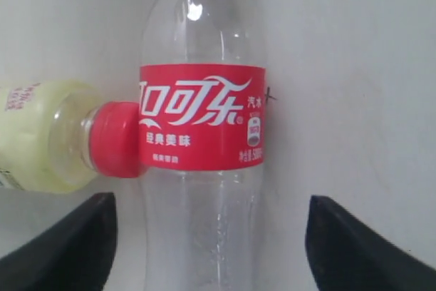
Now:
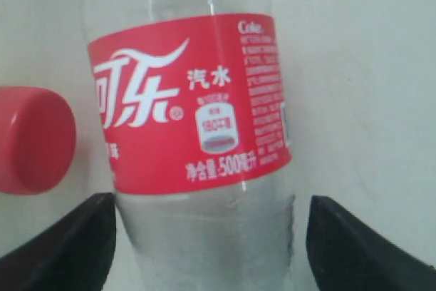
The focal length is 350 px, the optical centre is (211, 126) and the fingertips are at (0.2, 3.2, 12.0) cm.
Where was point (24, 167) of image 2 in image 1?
[130, 159]
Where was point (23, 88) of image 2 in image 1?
[127, 103]
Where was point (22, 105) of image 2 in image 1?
[129, 115]
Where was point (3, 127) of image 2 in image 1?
[118, 130]
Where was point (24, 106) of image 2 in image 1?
[130, 116]
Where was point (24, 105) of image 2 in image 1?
[130, 115]
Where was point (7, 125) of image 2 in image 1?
[120, 129]
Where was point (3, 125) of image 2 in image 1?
[118, 129]
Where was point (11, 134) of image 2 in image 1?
[123, 135]
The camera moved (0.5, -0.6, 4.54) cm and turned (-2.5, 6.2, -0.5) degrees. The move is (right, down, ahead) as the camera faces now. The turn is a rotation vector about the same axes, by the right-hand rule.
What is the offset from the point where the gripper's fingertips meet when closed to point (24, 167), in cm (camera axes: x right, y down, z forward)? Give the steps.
Same point in image 1: (130, 159)
Lens distortion: small
Without the rotation = (130, 159) rotated by (2.5, -6.2, 0.5) degrees = (89, 144)
Parallax in x = 89 − 24 = 65 px
Pixels from centre = 89 − 211 = -122 px
Depth = (focal length × move right − pixels from centre × move ahead) ÷ parallax = (350 × 0.5 − (-122) × 4.54) ÷ 65 = (175 − (-553.88)) ÷ 65 = 728.88 ÷ 65 = 11.2 cm
Right of the camera = (x − centre x) × depth ÷ focal length = (24 − 211) × 11.2 ÷ 350 = -6.0 cm
Down from the camera = (y − centre y) × depth ÷ focal length = (167 − 126) × 11.2 ÷ 350 = 1.3 cm
From the fingertips = (right, down, depth) − fingertips = (-6.0, 1.3, 11.2) − (0.2, 3.2, 12.0) = (-6.2, -1.9, -0.8) cm
Would closing now pinch that exact spot? no
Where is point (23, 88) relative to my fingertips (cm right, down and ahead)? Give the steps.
Same point in image 1: (127, 103)
Lens distortion: small
Without the rotation = (127, 103) rotated by (2.5, -6.2, 0.5) degrees = (86, 86)
Parallax in x = 86 − 23 = 63 px
Pixels from centre = 86 − 211 = -125 px
Depth = (focal length × move right − pixels from centre × move ahead) ÷ parallax = (350 × 0.5 − (-125) × 4.54) ÷ 63 = (175 − (-567.5)) ÷ 63 = 742.5 ÷ 63 = 11.8 cm
Right of the camera = (x − centre x) × depth ÷ focal length = (23 − 211) × 11.8 ÷ 350 = -6.3 cm
Down from the camera = (y − centre y) × depth ÷ focal length = (88 − 126) × 11.8 ÷ 350 = -1.3 cm
From the fingertips = (right, down, depth) − fingertips = (-6.3, -1.3, 11.8) − (0.2, 3.2, 12.0) = (-6.5, -4.5, -0.2) cm
Would closing now pinch that exact spot? no
